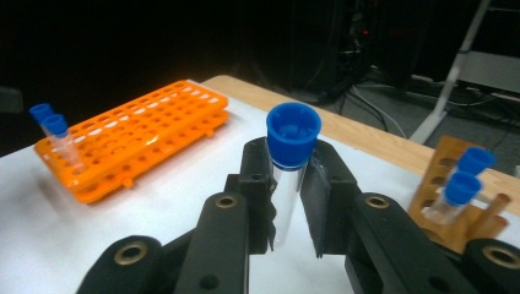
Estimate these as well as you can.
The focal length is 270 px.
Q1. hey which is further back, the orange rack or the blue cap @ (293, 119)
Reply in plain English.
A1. The orange rack is farther.

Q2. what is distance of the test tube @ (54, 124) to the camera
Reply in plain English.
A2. Looks like 10 inches.

